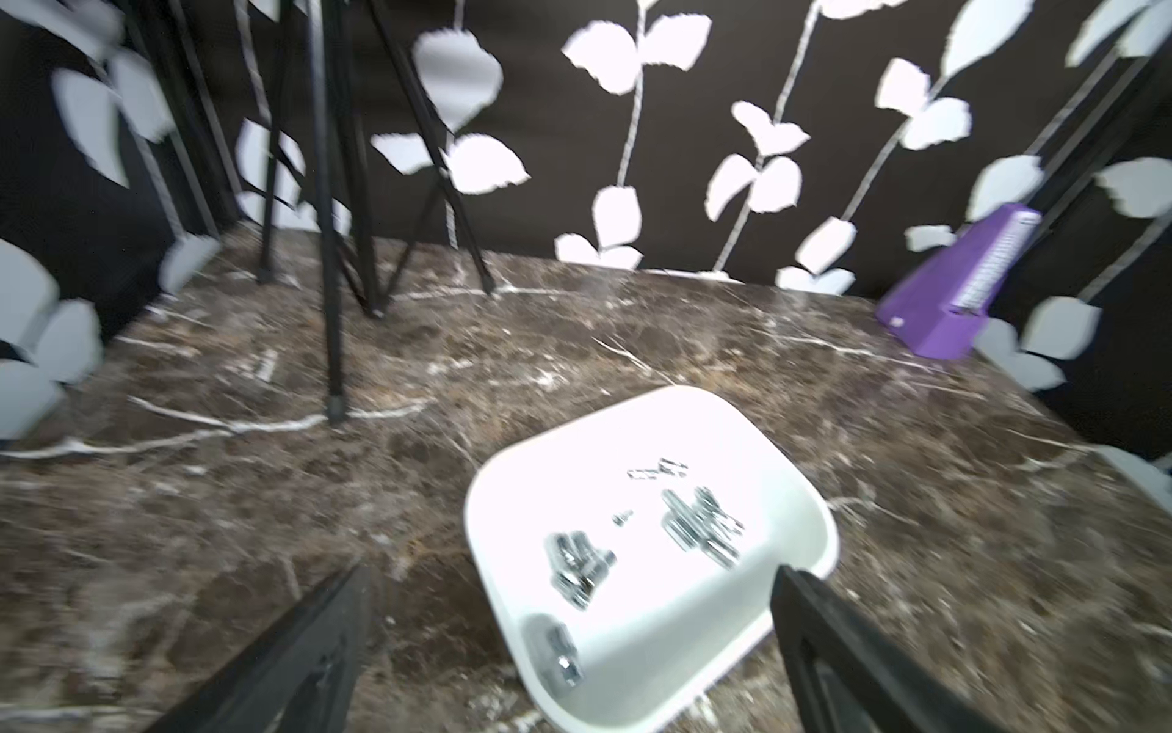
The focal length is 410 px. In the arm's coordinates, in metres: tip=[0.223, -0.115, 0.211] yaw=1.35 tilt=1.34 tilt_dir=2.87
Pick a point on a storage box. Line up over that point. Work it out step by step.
Storage box: pixel (636, 407)
Spot straight below the gripper: below the picture
Error right in the picture ≈ 0.081 m
Error up in the picture ≈ 0.196 m
Picture right, in the arm's axes = (cos(yaw), sin(yaw)) = (cos(1.35), sin(1.35)) = (0.219, 0.976)
Picture up, in the arm's axes = (-sin(yaw), cos(yaw)) = (-0.976, 0.219)
Move = error right × picture right + error up × picture up = 0.081 × (0.219, 0.976) + 0.196 × (-0.976, 0.219) = (-0.174, 0.122) m
Target = tip + move = (0.223, -0.115) + (-0.174, 0.122) = (0.049, 0.007) m
Length of the move = √((-0.174)² + 0.122²) = 0.213 m
Already lined up (within 0.02 m)? 0.213 ≥ 0.02, so no
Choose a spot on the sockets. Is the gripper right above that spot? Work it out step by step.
Sockets: pixel (697, 526)
Spot straight below the gripper: below the picture
Error right in the picture ≈ 0.141 m
Error up in the picture ≈ 0.132 m
Picture right, in the arm's axes = (cos(yaw), sin(yaw)) = (cos(1.35), sin(1.35)) = (0.219, 0.976)
Picture up, in the arm's axes = (-sin(yaw), cos(yaw)) = (-0.976, 0.219)
Move = error right × picture right + error up × picture up = 0.141 × (0.219, 0.976) + 0.132 × (-0.976, 0.219) = (-0.098, 0.167) m
Target = tip + move = (0.223, -0.115) + (-0.098, 0.167) = (0.125, 0.052) m
Length of the move = √((-0.098)² + 0.167²) = 0.194 m
Lined up (within 0.02 m)? 0.194 ≥ 0.02, so no
